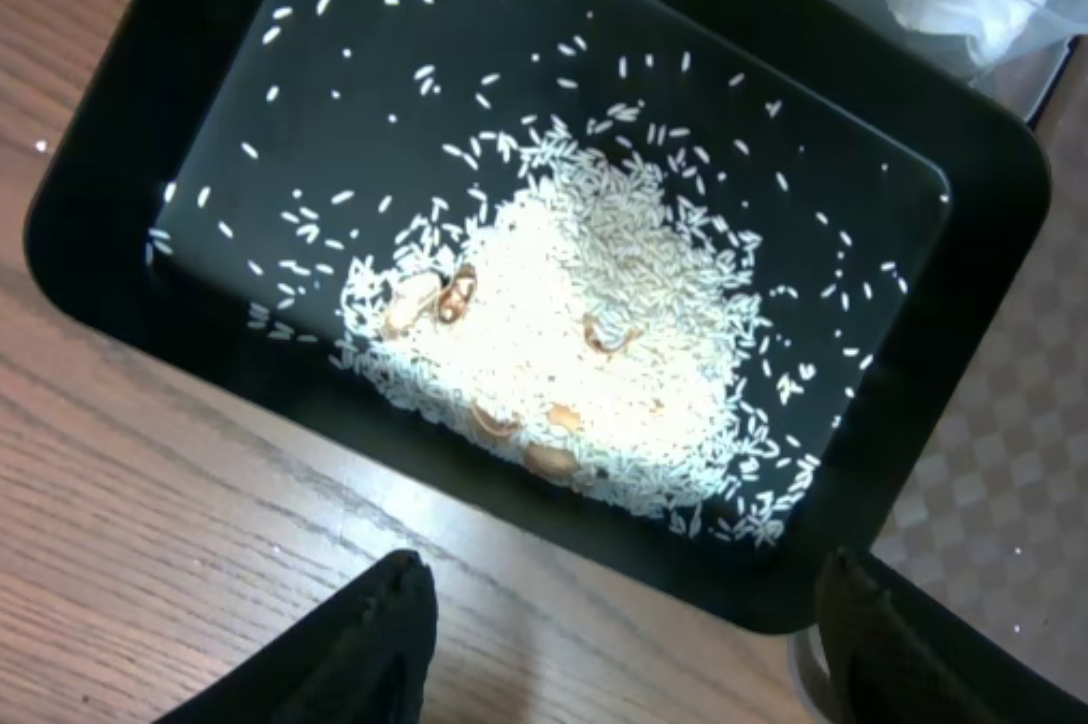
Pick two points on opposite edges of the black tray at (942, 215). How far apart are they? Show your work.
True span ~ 27.4 cm
Opposite edges: (131, 6), (950, 391)
Span in pixels = sqrt((950 - 131)**2 + (391 - 6)**2) = 905 px
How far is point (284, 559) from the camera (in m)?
0.250
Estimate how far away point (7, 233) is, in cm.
23.1
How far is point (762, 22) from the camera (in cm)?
23.0
